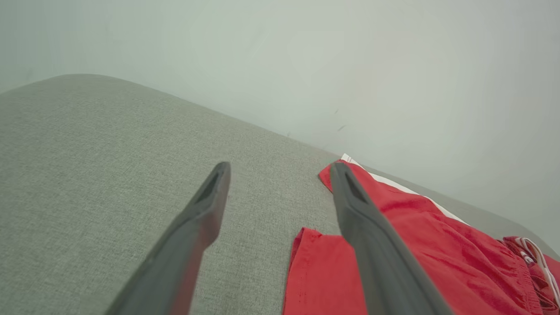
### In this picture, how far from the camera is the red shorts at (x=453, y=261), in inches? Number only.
11.7

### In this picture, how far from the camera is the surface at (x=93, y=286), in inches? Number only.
6.4

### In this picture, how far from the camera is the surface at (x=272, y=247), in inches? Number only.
9.2

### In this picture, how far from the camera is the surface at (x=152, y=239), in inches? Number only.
7.8

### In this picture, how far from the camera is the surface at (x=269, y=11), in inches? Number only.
19.5

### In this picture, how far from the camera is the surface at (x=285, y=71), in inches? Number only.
22.0

